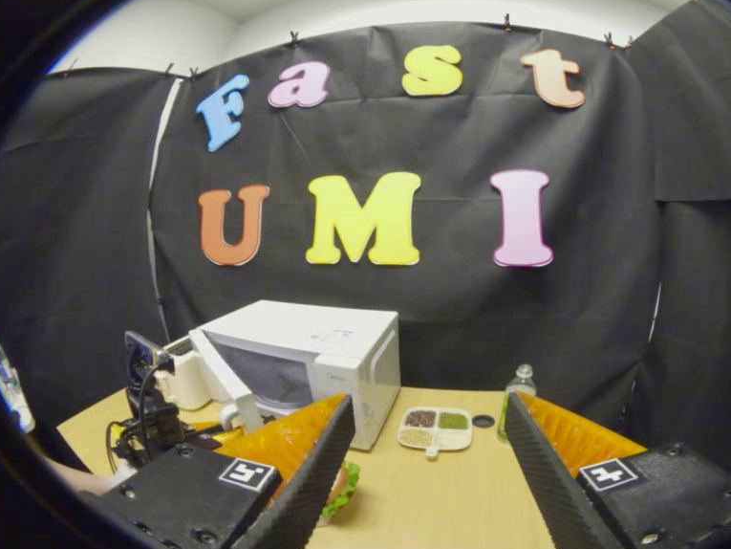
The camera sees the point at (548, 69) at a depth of 0.621m.
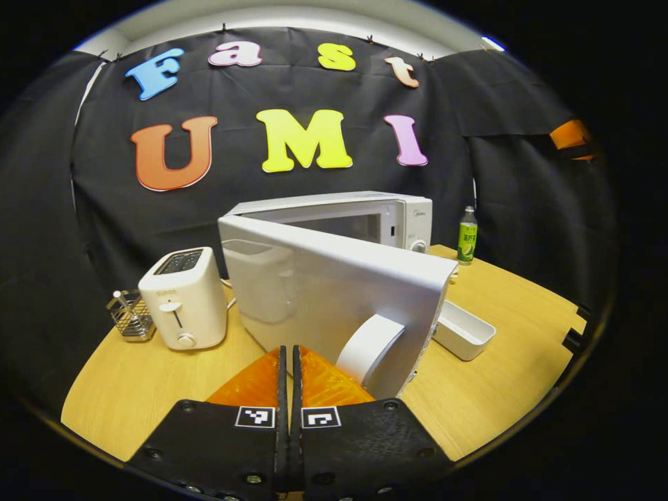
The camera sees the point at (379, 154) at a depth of 0.824m.
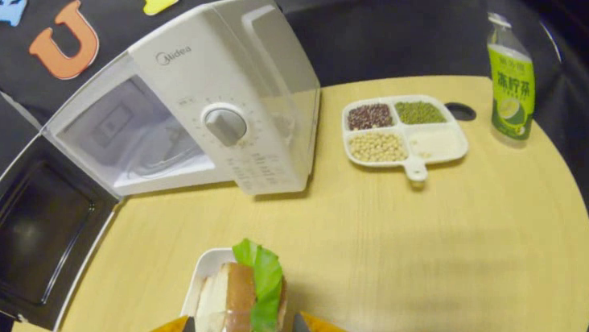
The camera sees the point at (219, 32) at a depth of 0.172m.
